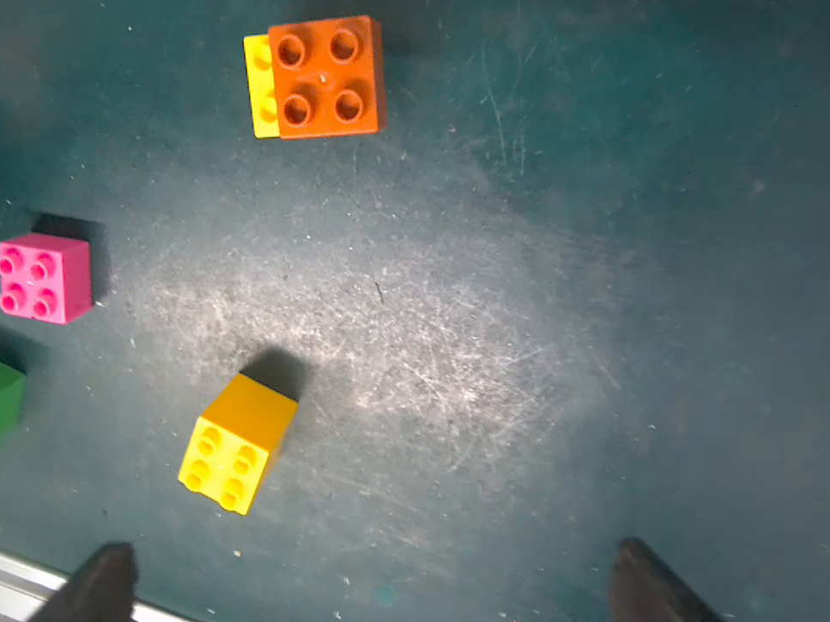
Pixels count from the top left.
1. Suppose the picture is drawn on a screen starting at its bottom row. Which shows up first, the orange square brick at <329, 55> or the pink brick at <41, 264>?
the pink brick
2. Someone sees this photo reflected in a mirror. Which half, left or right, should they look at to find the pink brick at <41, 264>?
right
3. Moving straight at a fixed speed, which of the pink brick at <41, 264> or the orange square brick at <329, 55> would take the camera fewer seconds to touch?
the orange square brick
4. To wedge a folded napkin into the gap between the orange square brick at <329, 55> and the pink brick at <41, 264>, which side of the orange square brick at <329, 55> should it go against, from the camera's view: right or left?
left
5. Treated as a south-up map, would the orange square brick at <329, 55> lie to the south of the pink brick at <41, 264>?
yes
